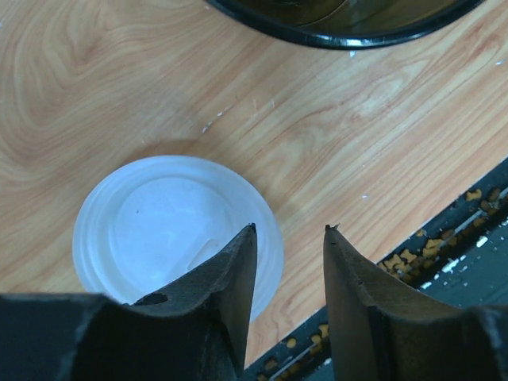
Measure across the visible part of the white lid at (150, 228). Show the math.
Actual span ~ 9.9 cm
Edges: (77, 219), (282, 246)
Span in the image = sqrt((282 - 77)**2 + (246 - 219)**2) = 207 px
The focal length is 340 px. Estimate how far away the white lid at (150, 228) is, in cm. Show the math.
Depth = focal length * actual span / span in the image = 340 * 9.9 / 207 = 16.3 cm
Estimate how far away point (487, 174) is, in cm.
19.8
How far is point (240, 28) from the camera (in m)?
0.144
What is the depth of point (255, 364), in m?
0.228
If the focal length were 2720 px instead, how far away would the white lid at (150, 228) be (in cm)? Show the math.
Depth = focal length * actual span / span in the image = 2720 * 9.9 / 207 = 130.1 cm
